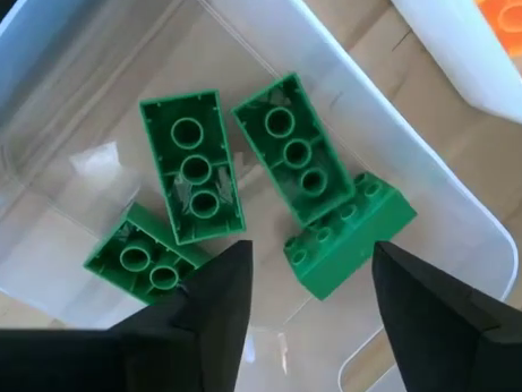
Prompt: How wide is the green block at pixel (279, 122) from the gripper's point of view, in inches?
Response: 1.2 inches.

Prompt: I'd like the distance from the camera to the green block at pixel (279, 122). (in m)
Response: 0.159 metres.

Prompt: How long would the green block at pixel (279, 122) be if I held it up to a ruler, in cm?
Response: 6.0 centimetres.

